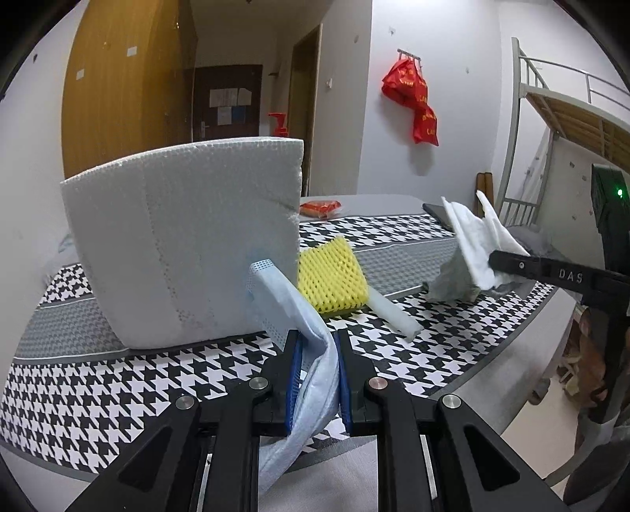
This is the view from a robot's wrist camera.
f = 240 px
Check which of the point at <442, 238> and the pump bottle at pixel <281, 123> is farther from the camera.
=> The point at <442, 238>.
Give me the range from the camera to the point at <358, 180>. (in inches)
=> Roughly 56.1 in.
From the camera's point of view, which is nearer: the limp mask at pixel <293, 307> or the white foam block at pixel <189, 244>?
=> The limp mask.
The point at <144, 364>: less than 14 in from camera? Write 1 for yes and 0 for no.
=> 1
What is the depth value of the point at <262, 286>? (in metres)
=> Roughly 0.133 m.
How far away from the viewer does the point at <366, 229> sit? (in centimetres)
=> Roughly 43.8 cm.
